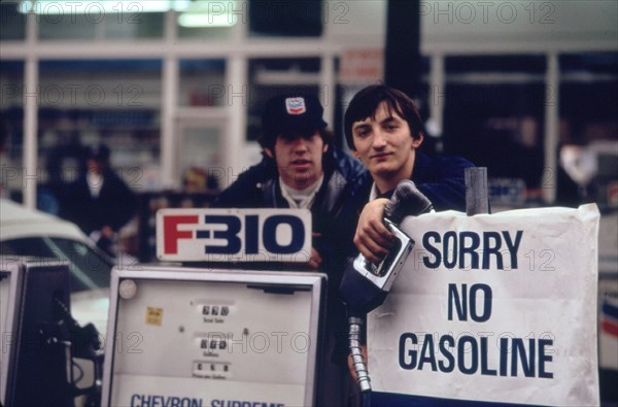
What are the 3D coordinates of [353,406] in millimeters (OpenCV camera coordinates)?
(193, 872, 3961)

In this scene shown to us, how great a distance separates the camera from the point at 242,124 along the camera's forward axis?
15.0 metres

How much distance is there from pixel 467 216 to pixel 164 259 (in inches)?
53.5

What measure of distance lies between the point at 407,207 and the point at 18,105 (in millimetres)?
13750

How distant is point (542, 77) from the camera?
13641 millimetres

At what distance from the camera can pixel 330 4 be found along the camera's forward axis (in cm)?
1416

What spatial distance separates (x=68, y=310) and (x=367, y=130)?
173 cm

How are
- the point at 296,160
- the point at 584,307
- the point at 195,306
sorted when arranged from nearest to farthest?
1. the point at 584,307
2. the point at 195,306
3. the point at 296,160

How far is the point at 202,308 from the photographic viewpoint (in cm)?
378

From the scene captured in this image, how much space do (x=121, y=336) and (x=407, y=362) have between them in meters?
1.24

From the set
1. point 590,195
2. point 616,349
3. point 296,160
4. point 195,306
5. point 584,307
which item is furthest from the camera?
point 590,195

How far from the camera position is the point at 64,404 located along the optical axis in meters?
4.50

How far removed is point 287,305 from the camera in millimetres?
3668

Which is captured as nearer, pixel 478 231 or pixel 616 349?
pixel 478 231

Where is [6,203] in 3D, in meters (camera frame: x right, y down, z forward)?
(-2.03, 0.00, 6.18)

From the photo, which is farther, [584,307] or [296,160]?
[296,160]

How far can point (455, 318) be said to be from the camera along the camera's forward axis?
331cm

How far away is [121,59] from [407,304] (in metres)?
12.7

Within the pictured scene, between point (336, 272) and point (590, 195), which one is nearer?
point (336, 272)

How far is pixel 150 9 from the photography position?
590 inches

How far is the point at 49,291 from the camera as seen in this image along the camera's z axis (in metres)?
4.32

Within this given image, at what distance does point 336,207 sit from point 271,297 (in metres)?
0.86

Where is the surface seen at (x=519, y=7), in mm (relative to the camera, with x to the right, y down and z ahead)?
(3105, -2884, 13578)
